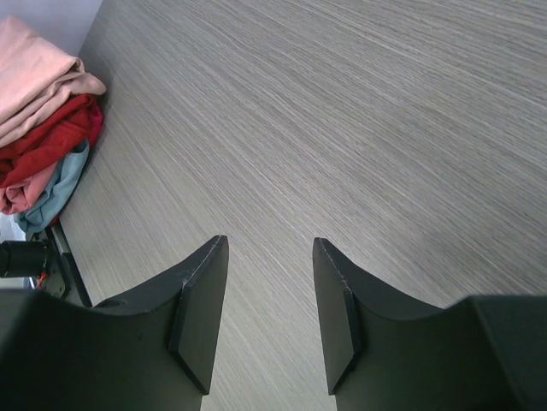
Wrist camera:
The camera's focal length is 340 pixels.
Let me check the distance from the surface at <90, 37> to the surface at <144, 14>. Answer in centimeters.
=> My estimate is 17.6 centimeters.
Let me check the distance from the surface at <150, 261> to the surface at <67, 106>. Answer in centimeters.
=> My estimate is 27.3 centimeters.
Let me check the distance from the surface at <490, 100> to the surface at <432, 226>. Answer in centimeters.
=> My estimate is 9.7 centimeters.
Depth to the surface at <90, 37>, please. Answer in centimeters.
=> The surface at <90, 37> sits about 62.2 centimeters away.
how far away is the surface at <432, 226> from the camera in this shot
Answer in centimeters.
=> It's about 24.5 centimeters away.
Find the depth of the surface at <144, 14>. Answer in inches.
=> Looks like 20.4 inches.
